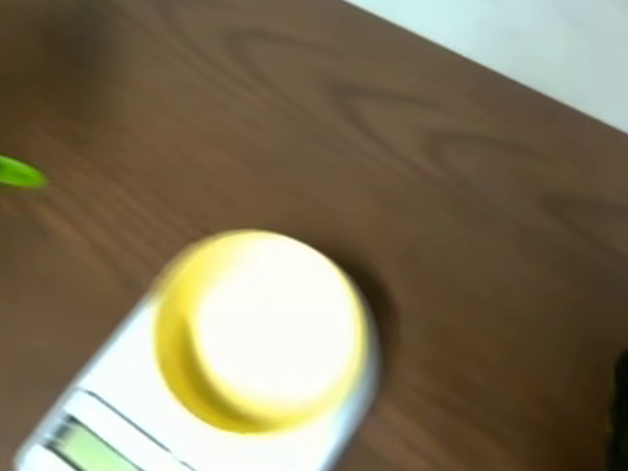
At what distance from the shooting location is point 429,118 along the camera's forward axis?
21.44 inches

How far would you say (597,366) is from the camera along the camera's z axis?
454 mm

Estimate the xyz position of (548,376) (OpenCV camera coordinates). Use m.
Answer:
(0.159, 0.096, 0.446)

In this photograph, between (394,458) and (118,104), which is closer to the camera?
(394,458)

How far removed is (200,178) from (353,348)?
0.674ft

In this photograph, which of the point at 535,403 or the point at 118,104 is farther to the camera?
the point at 118,104

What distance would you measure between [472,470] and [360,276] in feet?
0.480

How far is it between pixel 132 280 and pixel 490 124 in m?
0.324

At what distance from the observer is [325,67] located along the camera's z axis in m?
0.561

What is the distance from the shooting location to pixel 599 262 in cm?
49.4

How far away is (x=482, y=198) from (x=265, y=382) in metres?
0.240

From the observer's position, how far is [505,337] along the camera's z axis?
457 millimetres

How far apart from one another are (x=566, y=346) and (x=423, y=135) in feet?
0.648

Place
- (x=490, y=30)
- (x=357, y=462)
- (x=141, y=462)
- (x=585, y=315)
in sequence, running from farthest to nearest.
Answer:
1. (x=490, y=30)
2. (x=585, y=315)
3. (x=357, y=462)
4. (x=141, y=462)

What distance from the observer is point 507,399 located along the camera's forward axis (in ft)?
1.428

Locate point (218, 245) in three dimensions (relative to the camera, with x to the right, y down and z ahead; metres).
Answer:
(-0.057, 0.006, 0.374)

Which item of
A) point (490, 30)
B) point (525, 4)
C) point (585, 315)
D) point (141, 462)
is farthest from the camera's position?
point (490, 30)

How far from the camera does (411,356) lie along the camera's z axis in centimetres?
44.2

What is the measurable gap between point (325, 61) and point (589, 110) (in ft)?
0.755

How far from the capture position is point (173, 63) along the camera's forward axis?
0.544 m

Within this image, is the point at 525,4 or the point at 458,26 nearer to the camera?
the point at 525,4

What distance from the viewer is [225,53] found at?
0.556 m

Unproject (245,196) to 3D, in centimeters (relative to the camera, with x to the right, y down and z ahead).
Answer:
(-5.3, -3.0, 48.8)
